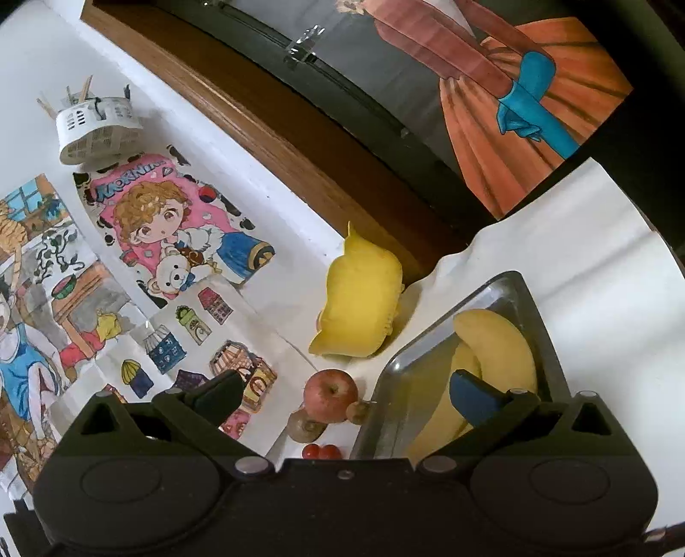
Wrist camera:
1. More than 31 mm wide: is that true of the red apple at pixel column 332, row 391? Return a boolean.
True
